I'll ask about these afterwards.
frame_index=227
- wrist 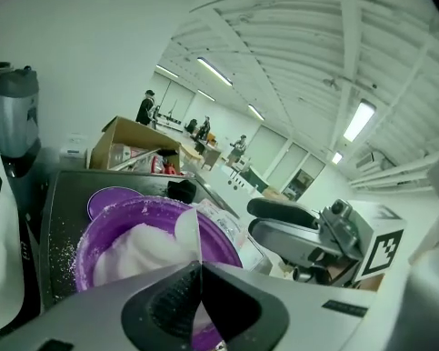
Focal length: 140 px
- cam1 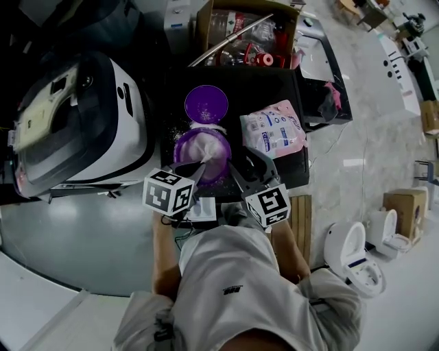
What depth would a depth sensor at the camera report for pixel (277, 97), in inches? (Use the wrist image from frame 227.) ~124.3 inches
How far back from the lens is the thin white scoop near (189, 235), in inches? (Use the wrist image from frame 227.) ~5.0 inches
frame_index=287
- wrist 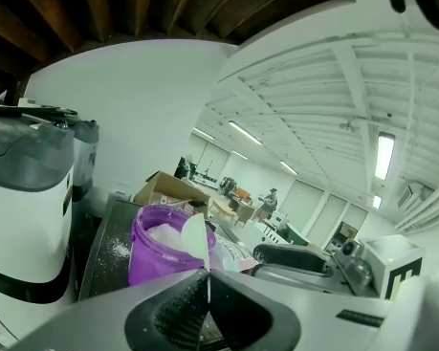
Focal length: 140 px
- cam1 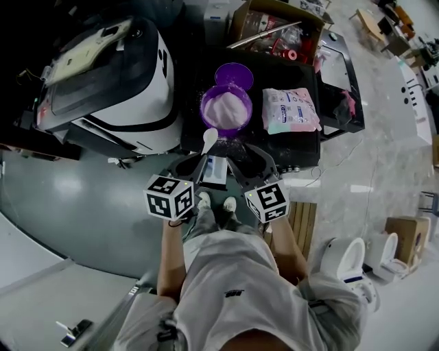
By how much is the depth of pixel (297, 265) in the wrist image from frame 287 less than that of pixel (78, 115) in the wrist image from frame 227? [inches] 23.5 inches
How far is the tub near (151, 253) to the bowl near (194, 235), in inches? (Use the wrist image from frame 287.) ~4.3 inches
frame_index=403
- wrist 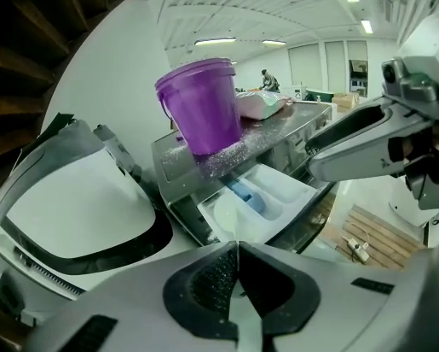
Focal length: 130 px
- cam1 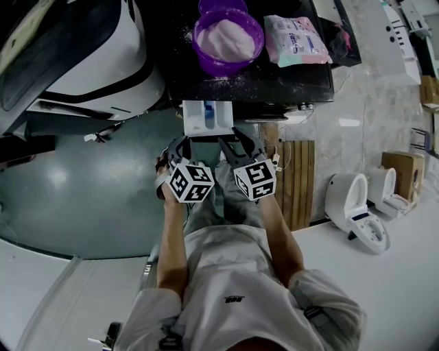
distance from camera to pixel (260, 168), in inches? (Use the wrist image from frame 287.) ~216.9 inches
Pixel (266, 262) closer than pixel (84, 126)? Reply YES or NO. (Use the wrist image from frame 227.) YES
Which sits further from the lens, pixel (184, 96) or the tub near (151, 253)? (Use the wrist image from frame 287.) Pixel (184, 96)
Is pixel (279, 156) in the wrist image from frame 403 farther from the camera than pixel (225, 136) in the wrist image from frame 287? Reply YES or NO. NO
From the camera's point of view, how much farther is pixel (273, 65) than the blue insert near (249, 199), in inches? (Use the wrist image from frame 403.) ~143.5 inches
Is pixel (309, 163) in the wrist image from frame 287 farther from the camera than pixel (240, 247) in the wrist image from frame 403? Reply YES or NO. YES
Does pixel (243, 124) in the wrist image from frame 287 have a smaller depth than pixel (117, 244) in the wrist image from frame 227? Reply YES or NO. NO
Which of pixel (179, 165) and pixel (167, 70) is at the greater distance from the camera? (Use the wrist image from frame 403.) Pixel (167, 70)
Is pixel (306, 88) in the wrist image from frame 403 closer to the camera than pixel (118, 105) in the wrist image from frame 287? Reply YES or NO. NO
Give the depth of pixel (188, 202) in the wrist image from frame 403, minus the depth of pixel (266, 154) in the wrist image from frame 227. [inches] -215.7 inches
